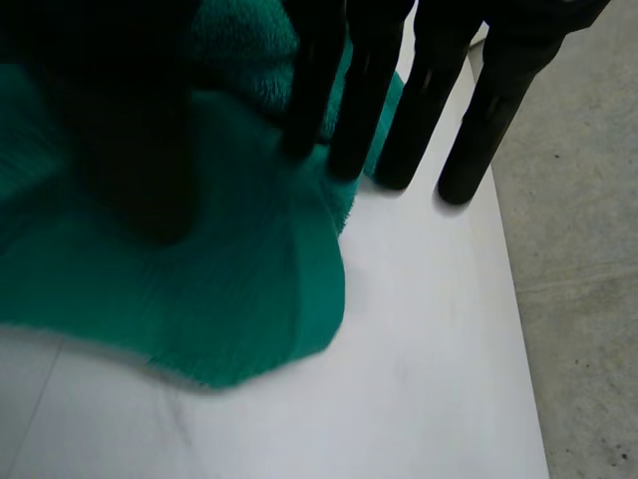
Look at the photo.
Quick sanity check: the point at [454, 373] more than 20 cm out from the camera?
yes

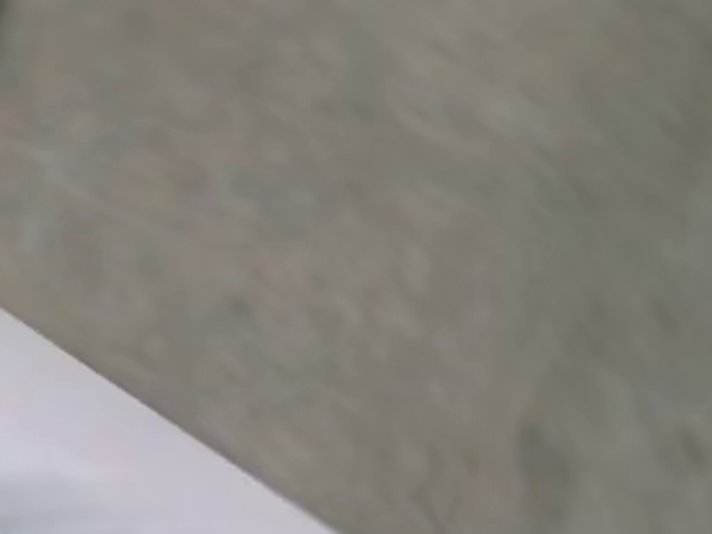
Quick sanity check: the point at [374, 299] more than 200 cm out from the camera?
no

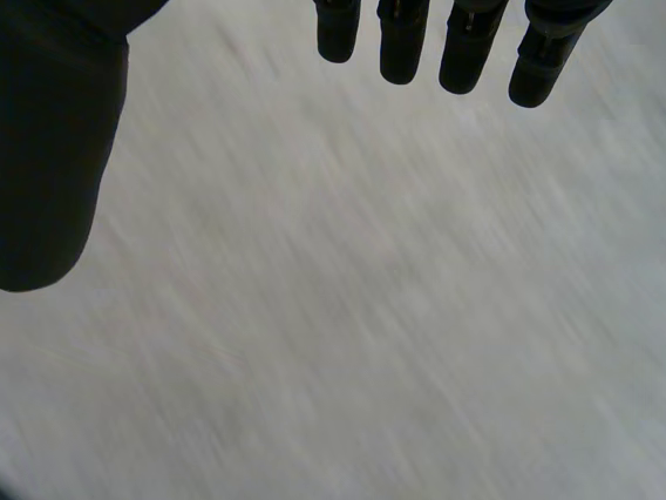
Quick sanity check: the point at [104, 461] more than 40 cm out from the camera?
yes

